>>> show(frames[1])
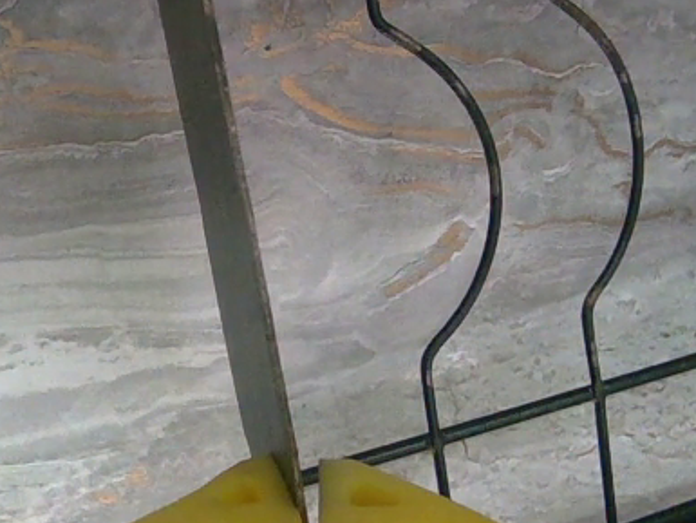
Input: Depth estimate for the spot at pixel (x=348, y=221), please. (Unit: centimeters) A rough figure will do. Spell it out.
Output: Fifteen centimetres.
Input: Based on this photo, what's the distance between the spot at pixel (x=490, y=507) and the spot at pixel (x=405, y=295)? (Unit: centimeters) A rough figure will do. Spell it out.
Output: Six centimetres.
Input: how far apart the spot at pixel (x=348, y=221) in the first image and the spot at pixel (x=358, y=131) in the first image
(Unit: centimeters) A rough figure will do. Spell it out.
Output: Two centimetres.
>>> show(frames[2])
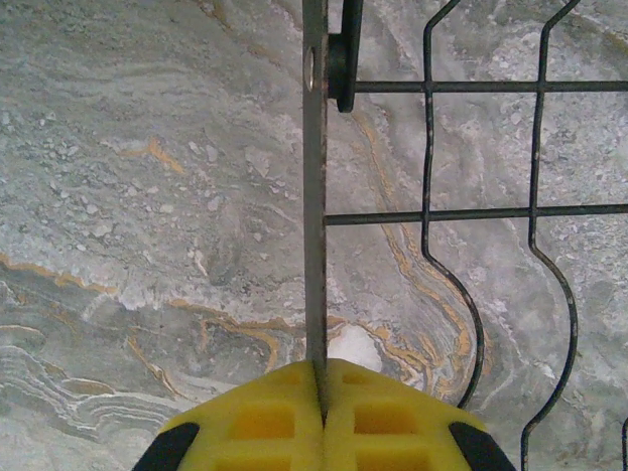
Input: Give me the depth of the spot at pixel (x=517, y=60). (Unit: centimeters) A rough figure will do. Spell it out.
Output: Fourteen centimetres.
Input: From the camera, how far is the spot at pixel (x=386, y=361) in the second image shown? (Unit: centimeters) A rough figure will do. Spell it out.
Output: Fifteen centimetres.
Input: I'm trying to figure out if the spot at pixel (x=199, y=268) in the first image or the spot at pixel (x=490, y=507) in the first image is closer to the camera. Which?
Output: The spot at pixel (x=199, y=268) in the first image.
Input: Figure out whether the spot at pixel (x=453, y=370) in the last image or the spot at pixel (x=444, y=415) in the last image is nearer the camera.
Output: The spot at pixel (x=444, y=415) in the last image.
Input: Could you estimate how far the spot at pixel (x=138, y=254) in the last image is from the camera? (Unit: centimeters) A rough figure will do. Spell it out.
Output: Thirteen centimetres.
